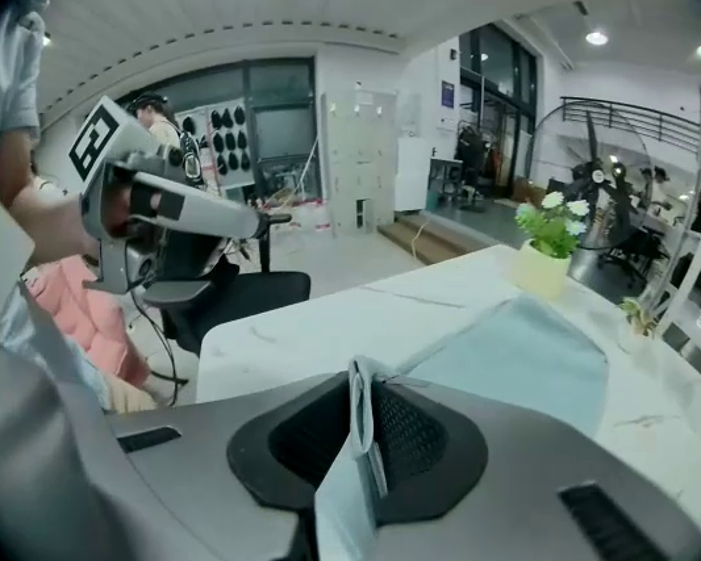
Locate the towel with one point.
(520, 359)
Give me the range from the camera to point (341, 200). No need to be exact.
240 cm.
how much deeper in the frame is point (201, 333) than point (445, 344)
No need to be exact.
42 cm.
